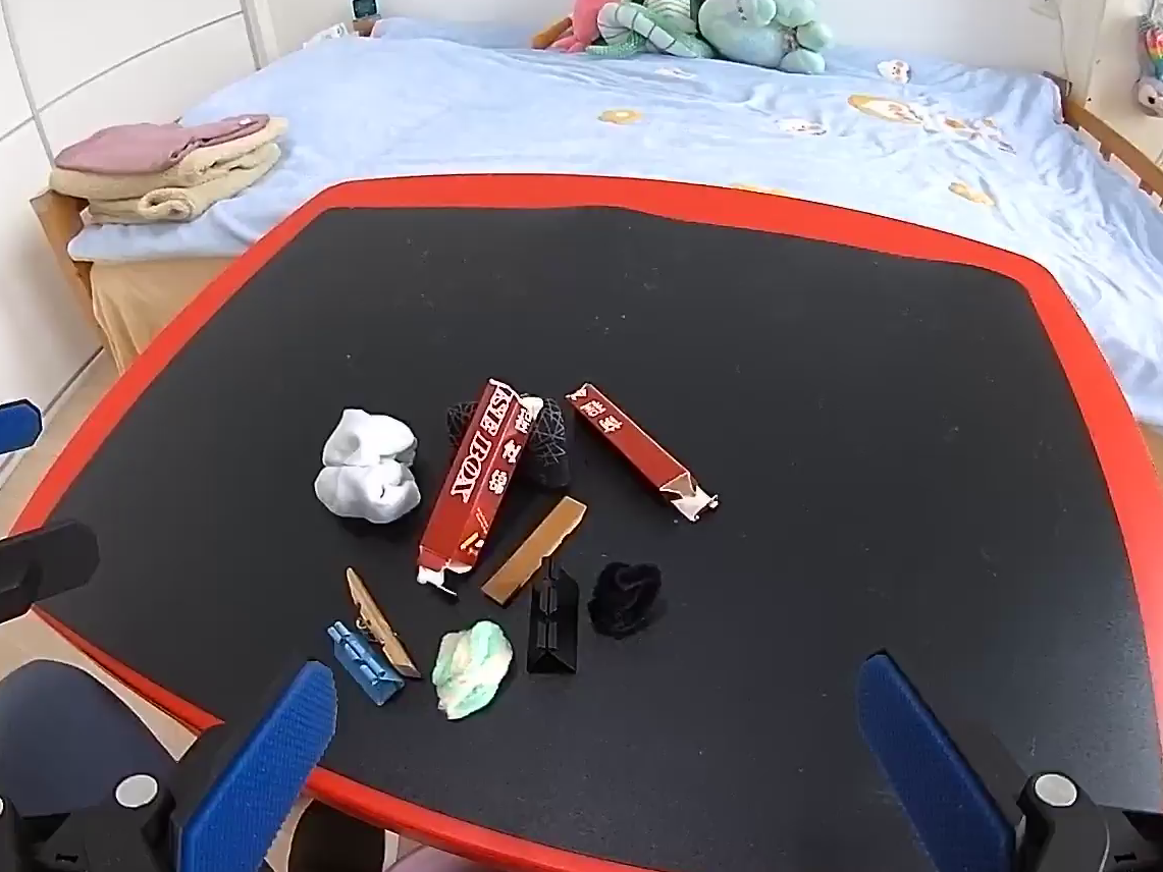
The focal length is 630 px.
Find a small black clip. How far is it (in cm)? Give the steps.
Pixel: (554, 597)
Opposite edges: (550, 672), (558, 564)
Span in the image = √((558 - 550)² + (672 - 564)²) = 108 px
Physical span ≈ 4.3 cm
Distance = focal length × physical span / span in the image = 630 × 4.3 / 108 = 25.1 cm
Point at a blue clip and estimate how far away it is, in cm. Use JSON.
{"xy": [357, 657], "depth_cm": 22.2}
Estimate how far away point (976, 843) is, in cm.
6.2
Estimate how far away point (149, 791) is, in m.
0.063
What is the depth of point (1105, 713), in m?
0.195
